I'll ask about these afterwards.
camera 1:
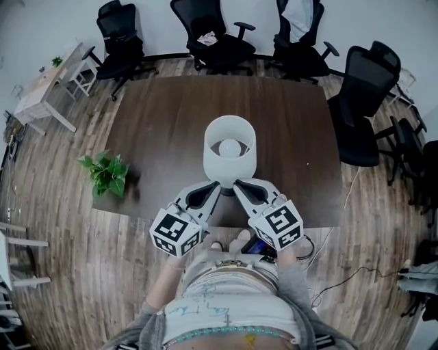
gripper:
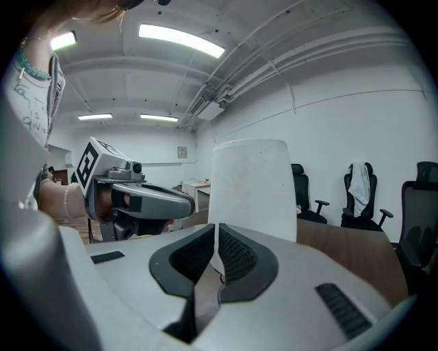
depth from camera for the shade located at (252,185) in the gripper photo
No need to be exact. 0.1 m
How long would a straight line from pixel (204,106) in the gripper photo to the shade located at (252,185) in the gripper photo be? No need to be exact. 3.3 m
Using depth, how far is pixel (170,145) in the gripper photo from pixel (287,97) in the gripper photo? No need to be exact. 4.5 m
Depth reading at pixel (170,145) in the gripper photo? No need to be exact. 4.4 m
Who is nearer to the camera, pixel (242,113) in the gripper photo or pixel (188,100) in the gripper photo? pixel (242,113) in the gripper photo
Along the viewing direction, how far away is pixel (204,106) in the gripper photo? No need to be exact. 2.7 m
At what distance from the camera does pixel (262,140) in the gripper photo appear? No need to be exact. 0.1 m
